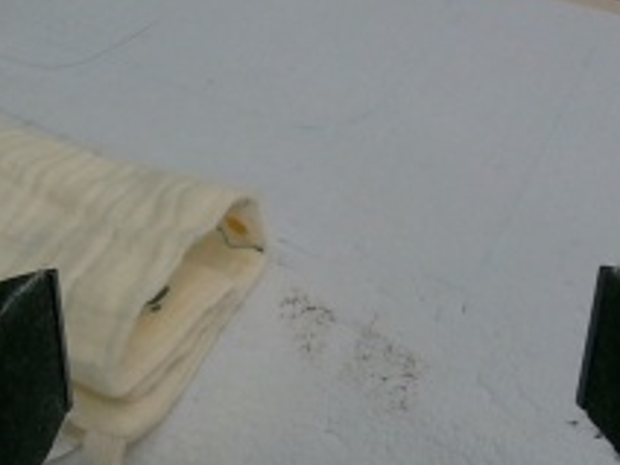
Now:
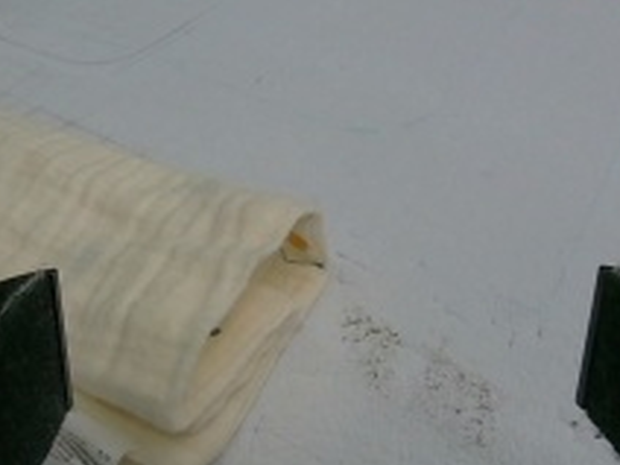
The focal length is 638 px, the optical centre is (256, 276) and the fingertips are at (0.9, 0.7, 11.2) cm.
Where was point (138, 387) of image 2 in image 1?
[79, 355]
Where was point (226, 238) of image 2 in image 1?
[166, 221]
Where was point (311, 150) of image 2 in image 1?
[257, 145]
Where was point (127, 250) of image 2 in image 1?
[73, 233]
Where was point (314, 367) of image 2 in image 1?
[252, 342]
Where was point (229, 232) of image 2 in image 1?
[169, 215]
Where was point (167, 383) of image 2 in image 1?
[105, 350]
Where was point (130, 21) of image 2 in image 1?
[89, 28]
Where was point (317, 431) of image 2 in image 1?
[252, 399]
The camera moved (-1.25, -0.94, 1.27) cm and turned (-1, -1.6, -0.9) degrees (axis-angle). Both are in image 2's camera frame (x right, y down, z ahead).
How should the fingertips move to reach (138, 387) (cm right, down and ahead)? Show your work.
Same point in image 1: (79, 355)
Lens distortion: small
Corrected for the turn = (79, 355) rotated by (1, 1.6, 0.9) degrees = (97, 341)
Shift in y = 341 − 387 = -46 px
Pixels from centre = 341 − 276 = 65 px
Depth = (focal length × move down − pixels from centre × move ahead) ÷ shift = (638 × (-0.94) − 65 × 1.27) ÷ (-46) = (-599.72 − 82.55) ÷ (-46) = -682.27 ÷ (-46) = 14.8 cm
Right of the camera = (x − centre x) × depth ÷ focal length = (138 − 256) × 14.8 ÷ 638 = -2.7 cm
Down from the camera = (y − centre y) × depth ÷ focal length = (387 − 276) × 14.8 ÷ 638 = 2.6 cm
Offset = (right, down, depth) − fingertips = (-2.7, 2.6, 14.8) − (0.9, 0.7, 11.2) = (-3.6, 1.9, 3.6) cm
Between the fingers? no
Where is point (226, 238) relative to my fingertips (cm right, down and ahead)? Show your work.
Same point in image 1: (166, 221)
Lens distortion: small
Corrected for the turn = (166, 221) rotated by (1, 1.6, 0.9) degrees = (185, 209)
Shift in x = 185 − 226 = -41 px
Pixels from centre = 185 − 256 = -71 px
Depth = (focal length × move right − pixels from centre × move ahead) ÷ shift = (638 × (-1.25) − (-71) × 1.27) ÷ (-41) = (-797.5 − (-90.17)) ÷ (-41) = -707.33 ÷ (-41) = 17.3 cm
Right of the camera = (x − centre x) × depth ÷ focal length = (226 − 256) × 17.3 ÷ 638 = -0.8 cm
Down from the camera = (y − centre y) × depth ÷ focal length = (238 − 276) × 17.3 ÷ 638 = -1.0 cm
Offset = (right, down, depth) − fingertips = (-0.8, -1.0, 17.3) − (0.9, 0.7, 11.2) = (-1.7, -1.7, 6.1) cm
Between the fingers? no
